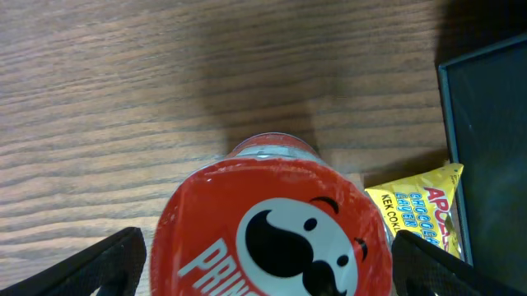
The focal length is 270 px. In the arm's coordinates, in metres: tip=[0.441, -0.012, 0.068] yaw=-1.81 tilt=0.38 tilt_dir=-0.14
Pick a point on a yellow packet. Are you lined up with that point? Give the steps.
Yellow packet: pixel (412, 200)
Where the gripper would land: (262, 242)
Gap right in the image ≈ 0.081 m
Gap up in the image ≈ 0.002 m
Image right, in the arm's axes = (cos(yaw), sin(yaw)) = (cos(-1.81), sin(-1.81)) = (-0.237, -0.972)
Image up, in the arm's axes = (-sin(yaw), cos(yaw)) = (0.972, -0.237)
Move = gap right × image right + gap up × image up = 0.081 × (-0.237, -0.972) + 0.002 × (0.972, -0.237) = (-0.017, -0.079) m
Goal = tip + move = (0.441, -0.012) + (-0.017, -0.079) = (0.424, -0.091) m
Length of the move = √((-0.017)² + (-0.079)²) = 0.081 m
Lined up (within 0.02 m)? 0.081 ≥ 0.02, so no
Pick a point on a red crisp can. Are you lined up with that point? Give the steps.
Red crisp can: pixel (269, 230)
Where the gripper would land: (262, 242)
Gap right in the image ≈ 0.003 m
Gap up in the image ≈ 0.014 m
Image right, in the arm's axes = (cos(yaw), sin(yaw)) = (cos(-1.81), sin(-1.81)) = (-0.237, -0.972)
Image up, in the arm's axes = (-sin(yaw), cos(yaw)) = (0.972, -0.237)
Move = gap right × image right + gap up × image up = 0.003 × (-0.237, -0.972) + 0.014 × (0.972, -0.237) = (0.013, -0.006) m
Goal = tip + move = (0.441, -0.012) + (0.013, -0.006) = (0.454, -0.018) m
Length of the move = √(0.013² + (-0.006)²) = 0.014 m
Lined up (within 0.02 m)? 0.014 < 0.02, so yes
